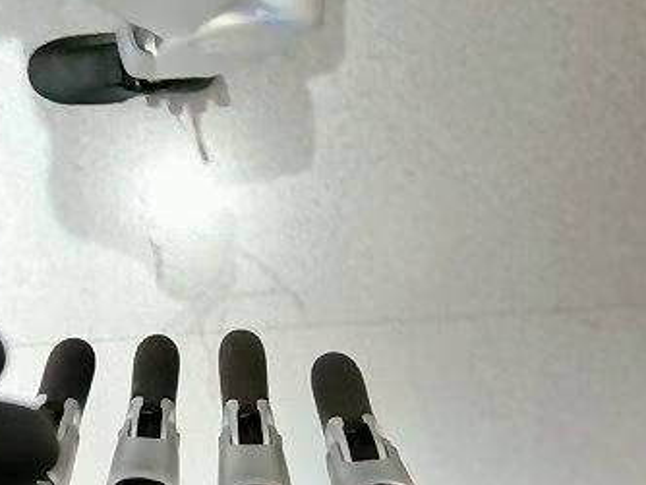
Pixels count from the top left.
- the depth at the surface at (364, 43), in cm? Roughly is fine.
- Estimated at 70 cm.
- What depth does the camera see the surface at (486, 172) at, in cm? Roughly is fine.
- Approximately 77 cm.
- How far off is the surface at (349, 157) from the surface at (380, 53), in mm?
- They're about 116 mm apart.
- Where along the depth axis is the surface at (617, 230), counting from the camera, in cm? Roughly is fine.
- Roughly 82 cm from the viewpoint.
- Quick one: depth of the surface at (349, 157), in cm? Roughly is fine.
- It's about 72 cm away.
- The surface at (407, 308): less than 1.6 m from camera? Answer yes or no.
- yes
